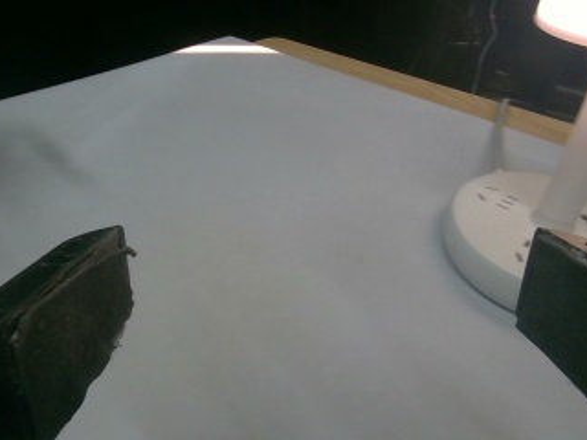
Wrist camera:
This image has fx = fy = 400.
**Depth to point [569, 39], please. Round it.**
0.17 meters.

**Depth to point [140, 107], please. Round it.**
0.46 meters.

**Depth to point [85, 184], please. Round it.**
0.34 meters.

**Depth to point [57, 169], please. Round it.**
0.36 meters.

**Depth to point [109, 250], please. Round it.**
0.08 meters.

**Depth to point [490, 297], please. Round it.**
0.23 meters.

